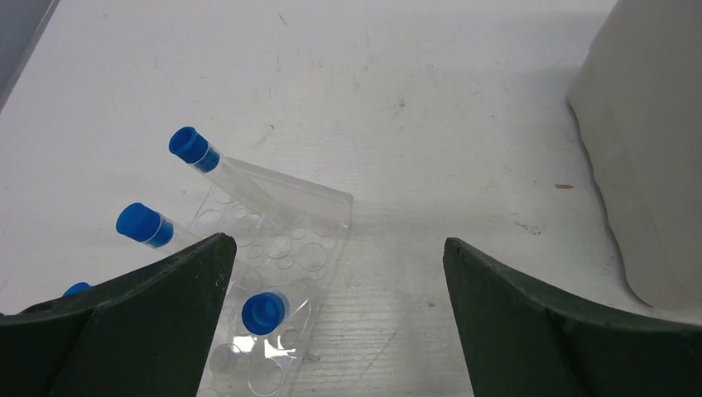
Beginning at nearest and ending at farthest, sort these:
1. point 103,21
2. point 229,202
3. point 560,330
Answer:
1. point 560,330
2. point 229,202
3. point 103,21

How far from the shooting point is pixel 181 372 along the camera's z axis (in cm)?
10.5

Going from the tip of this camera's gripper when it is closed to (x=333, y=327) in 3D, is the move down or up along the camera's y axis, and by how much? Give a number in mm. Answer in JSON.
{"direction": "down", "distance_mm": 50}

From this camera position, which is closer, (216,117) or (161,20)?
(216,117)

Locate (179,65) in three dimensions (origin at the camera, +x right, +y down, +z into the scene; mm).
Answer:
(-133, -107, 278)

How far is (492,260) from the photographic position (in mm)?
113

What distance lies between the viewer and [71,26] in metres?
0.29

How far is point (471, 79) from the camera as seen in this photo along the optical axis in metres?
0.28

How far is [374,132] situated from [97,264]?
0.19m

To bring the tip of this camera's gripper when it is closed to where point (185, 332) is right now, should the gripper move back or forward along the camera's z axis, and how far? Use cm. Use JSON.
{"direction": "back", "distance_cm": 4.2}

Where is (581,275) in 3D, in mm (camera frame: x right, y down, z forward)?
(137, 43, 209)

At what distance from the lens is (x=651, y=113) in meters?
0.18

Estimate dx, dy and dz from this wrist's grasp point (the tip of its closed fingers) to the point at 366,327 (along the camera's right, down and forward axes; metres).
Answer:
(0.014, 0.051, 0.044)

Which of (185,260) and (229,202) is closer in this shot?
(185,260)

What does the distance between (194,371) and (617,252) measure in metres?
0.24

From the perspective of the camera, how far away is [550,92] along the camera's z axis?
0.28 meters

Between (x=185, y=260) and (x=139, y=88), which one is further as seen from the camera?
(x=139, y=88)

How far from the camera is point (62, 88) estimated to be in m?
0.27

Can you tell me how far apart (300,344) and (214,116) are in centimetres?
16.8

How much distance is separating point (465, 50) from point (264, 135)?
0.587 feet

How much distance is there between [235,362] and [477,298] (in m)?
0.14

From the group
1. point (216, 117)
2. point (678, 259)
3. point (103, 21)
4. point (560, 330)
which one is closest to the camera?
point (560, 330)

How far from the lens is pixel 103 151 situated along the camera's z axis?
0.24 meters

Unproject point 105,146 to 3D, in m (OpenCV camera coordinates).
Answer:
(-0.167, -0.039, 0.243)

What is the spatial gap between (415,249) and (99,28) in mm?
313

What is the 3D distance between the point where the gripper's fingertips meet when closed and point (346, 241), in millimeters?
67

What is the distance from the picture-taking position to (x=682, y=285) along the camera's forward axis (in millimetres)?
171
